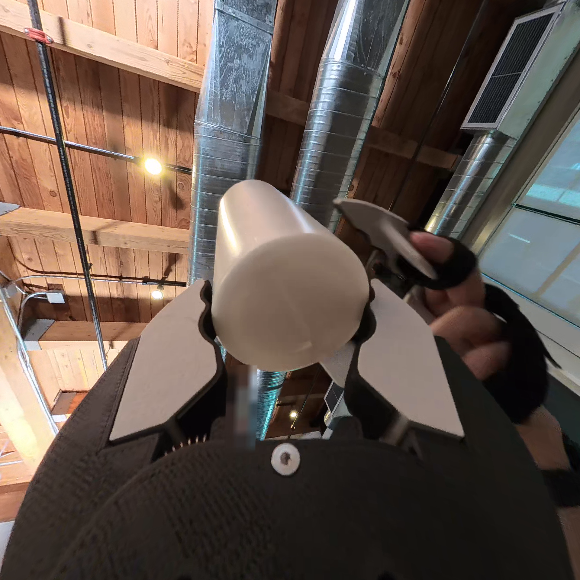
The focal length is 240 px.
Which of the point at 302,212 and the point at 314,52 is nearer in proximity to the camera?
the point at 302,212

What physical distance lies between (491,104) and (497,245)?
1.36m

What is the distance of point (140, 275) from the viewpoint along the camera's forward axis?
2621 mm

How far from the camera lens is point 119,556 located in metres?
0.04

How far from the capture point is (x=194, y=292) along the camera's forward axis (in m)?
0.11

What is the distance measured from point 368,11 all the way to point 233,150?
1.06m

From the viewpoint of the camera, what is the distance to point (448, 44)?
2.13 meters

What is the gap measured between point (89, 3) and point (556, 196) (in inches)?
151.27

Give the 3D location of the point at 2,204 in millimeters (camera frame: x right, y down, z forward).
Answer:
(-2315, -684, 1958)

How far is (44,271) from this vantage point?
2.36 m

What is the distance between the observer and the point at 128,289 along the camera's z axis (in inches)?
105.13

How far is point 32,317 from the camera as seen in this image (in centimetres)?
254.9

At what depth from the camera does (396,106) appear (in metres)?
2.29

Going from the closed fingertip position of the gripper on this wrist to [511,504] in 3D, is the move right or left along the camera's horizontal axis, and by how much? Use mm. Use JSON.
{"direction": "right", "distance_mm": 44}

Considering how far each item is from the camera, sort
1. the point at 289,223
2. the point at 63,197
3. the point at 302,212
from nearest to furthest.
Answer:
1. the point at 289,223
2. the point at 302,212
3. the point at 63,197

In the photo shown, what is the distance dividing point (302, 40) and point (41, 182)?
2385 millimetres

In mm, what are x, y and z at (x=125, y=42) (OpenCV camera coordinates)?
(-1012, -1523, 1497)

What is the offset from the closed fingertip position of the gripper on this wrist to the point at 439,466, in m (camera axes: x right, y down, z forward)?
(0.033, 0.045, -0.093)

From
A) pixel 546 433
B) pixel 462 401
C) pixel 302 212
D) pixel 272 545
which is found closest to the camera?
pixel 272 545

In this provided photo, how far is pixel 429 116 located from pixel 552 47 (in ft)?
2.92

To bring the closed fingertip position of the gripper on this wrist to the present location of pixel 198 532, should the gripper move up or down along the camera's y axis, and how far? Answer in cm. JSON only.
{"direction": "down", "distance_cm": 4.8}

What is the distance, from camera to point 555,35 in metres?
1.57

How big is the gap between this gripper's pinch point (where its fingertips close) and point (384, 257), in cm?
8.5

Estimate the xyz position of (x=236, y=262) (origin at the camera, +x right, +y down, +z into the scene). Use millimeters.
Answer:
(-20, -10, 93)

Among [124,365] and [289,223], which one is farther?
[289,223]

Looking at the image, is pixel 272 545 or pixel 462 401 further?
pixel 462 401

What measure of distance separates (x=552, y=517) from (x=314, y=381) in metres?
4.04
